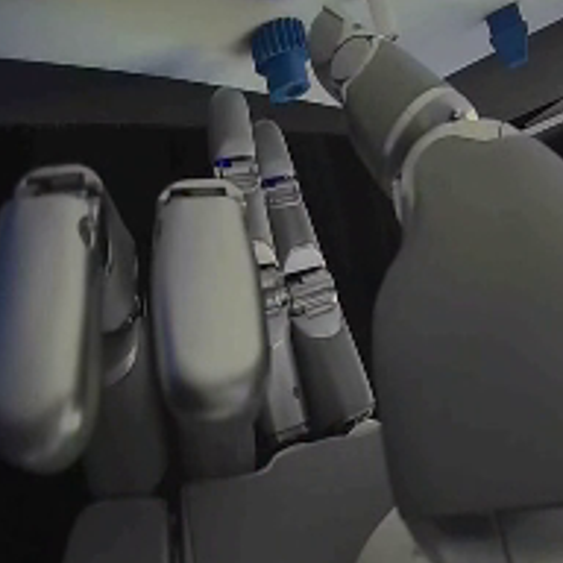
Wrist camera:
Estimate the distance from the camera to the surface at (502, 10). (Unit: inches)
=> Roughly 6.0 inches from the viewpoint.
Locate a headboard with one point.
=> There isn't a headboard in this view.
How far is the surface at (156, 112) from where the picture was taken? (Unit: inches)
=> Maybe 7.2 inches.
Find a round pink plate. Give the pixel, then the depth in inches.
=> I can't tell, because I don't see any round pink plate.
